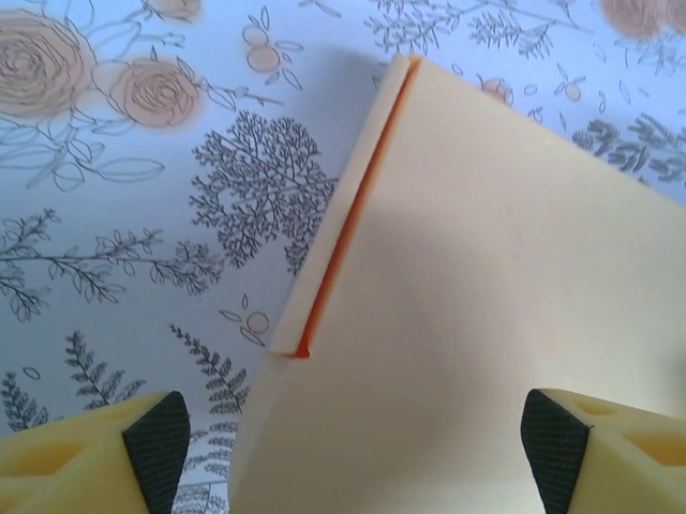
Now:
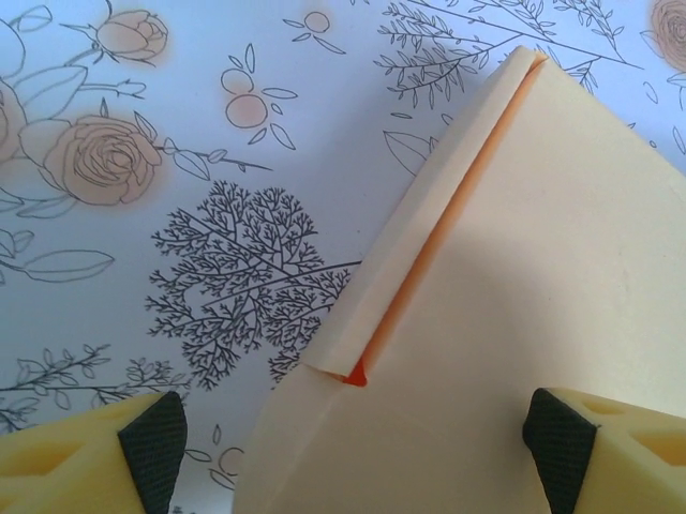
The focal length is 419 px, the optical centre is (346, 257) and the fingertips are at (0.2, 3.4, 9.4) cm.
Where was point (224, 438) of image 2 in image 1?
[250, 305]
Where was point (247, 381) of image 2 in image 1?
[267, 263]
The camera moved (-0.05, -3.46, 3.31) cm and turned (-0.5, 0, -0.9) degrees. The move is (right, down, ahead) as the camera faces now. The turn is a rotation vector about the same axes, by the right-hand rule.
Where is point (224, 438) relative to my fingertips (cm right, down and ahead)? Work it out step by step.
Same point in image 1: (250, 305)
Lens distortion: small
Corrected for the turn = (250, 305) rotated by (0.5, 0, 0.9) degrees = (249, 300)
Shift in y = 300 - 438 = -138 px
Pixels from centre = 300 - 257 = 43 px
Depth = (focal length · move down - pixels from centre · move ahead) / shift = (419 · (-3.46) - 43 · 3.31) / (-138) = (-1449.74 - 142.33) / (-138) = -1592.07 / (-138) = 11.5 cm
Right of the camera = (x - centre x) · depth / focal length = (224 - 346) · 11.5 / 419 = -3.3 cm
Down from the camera = (y - centre y) · depth / focal length = (438 - 257) · 11.5 / 419 = 5.0 cm
Offset = (right, down, depth) - fingertips = (-3.3, 5.0, 11.5) - (0.2, 3.4, 9.4) = (-3.5, 1.6, 2.1) cm
Is that point where the fingertips would close? no
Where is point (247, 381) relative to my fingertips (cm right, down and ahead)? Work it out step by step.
Same point in image 1: (267, 263)
Lens distortion: small
Corrected for the turn = (267, 263) rotated by (0.5, 0, 0.9) degrees = (267, 258)
Shift in y = 258 - 381 = -123 px
Pixels from centre = 258 - 257 = 1 px
Depth = (focal length · move down - pixels from centre · move ahead) / shift = (419 · (-3.46) - 1 · 3.31) / (-123) = (-1449.74 - 3.31) / (-123) = -1453.05 / (-123) = 11.8 cm
Right of the camera = (x - centre x) · depth / focal length = (247 - 346) · 11.8 / 419 = -2.8 cm
Down from the camera = (y - centre y) · depth / focal length = (381 - 257) · 11.8 / 419 = 3.5 cm
Offset = (right, down, depth) - fingertips = (-2.8, 3.5, 11.8) - (0.2, 3.4, 9.4) = (-3.0, 0.1, 2.4) cm
Is that point where the fingertips would close? no
